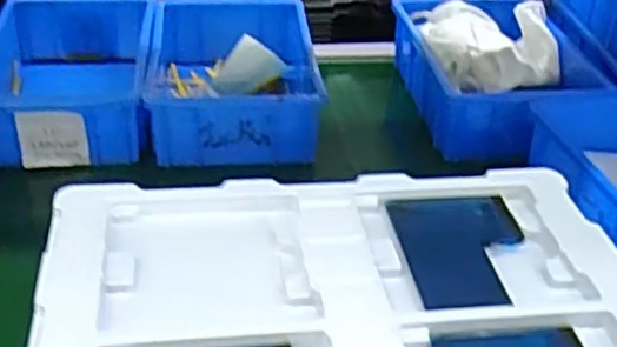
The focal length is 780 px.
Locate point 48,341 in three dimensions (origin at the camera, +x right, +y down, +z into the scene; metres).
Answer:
(-0.112, 0.073, 0.334)

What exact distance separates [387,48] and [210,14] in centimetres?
17.9

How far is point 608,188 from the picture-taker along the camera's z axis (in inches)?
19.39

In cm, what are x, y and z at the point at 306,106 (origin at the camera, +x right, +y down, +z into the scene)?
(-0.1, -5.1, 59.1)

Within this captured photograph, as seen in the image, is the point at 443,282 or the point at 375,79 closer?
the point at 443,282

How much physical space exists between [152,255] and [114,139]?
0.719ft

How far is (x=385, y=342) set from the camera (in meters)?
0.341

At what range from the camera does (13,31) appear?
0.720 m

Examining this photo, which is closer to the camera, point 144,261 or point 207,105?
point 144,261

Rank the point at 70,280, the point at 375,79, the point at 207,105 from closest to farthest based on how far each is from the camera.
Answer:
the point at 70,280
the point at 207,105
the point at 375,79

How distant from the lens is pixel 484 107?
1.966 ft

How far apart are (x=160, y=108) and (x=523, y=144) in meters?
0.280

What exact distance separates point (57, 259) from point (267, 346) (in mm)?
114

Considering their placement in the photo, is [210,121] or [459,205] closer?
[459,205]

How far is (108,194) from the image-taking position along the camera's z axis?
422 mm

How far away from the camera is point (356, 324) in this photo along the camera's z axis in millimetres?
348

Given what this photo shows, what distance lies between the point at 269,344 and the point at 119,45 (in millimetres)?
473

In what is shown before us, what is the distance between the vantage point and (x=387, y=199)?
1.434 feet

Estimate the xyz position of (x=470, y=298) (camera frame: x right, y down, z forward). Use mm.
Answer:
(78, 60, 381)

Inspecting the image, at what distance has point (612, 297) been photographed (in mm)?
373

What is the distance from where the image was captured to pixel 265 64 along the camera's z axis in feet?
2.195

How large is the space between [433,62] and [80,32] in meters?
0.339

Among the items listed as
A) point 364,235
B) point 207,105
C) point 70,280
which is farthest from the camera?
point 207,105
